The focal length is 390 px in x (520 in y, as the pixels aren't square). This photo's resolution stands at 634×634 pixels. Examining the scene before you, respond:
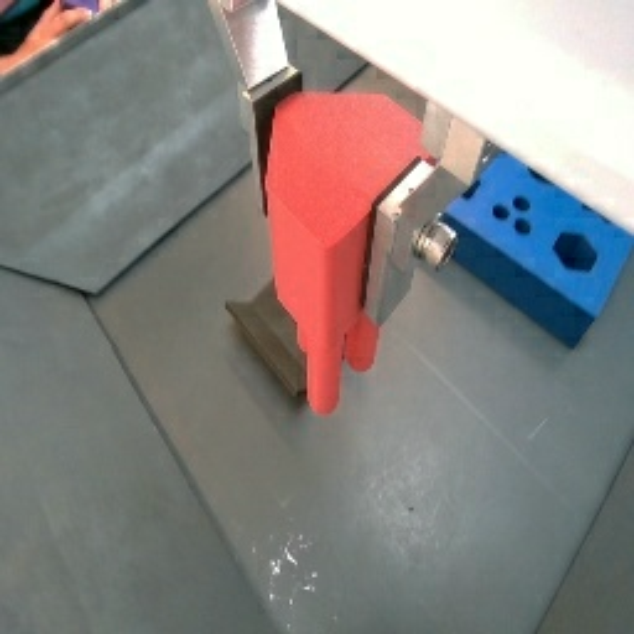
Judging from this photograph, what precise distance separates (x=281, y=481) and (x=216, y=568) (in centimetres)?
8.4

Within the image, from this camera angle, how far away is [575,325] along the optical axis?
0.395 meters

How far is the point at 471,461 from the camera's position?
1.240 ft

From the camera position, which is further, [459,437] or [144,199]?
[144,199]

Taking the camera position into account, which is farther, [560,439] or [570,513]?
[560,439]

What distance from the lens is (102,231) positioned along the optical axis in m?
0.503

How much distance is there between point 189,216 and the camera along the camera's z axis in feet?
1.803

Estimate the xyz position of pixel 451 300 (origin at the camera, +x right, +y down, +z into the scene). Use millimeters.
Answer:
(167, -14, 454)

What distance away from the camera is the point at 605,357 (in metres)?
0.408

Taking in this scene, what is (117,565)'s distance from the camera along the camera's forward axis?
0.985 feet

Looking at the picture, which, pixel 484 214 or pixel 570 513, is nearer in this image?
pixel 570 513

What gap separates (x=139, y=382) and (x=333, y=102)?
1.294ft

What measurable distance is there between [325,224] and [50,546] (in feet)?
1.007

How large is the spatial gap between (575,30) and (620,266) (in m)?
0.439

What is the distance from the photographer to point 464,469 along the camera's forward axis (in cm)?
37.6

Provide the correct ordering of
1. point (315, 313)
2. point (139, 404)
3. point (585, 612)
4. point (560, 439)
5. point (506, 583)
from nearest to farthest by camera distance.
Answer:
point (315, 313)
point (585, 612)
point (506, 583)
point (560, 439)
point (139, 404)

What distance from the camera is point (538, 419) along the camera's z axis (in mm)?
389

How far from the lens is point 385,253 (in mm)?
114

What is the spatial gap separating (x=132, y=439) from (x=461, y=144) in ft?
1.268

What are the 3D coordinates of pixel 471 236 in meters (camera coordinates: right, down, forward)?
(0.183, -0.068, 0.436)

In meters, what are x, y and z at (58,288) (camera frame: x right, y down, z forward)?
(-0.318, -0.027, 0.483)

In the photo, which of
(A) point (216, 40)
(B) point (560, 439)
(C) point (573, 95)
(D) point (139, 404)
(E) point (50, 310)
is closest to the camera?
(C) point (573, 95)

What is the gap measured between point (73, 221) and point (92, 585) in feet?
1.139
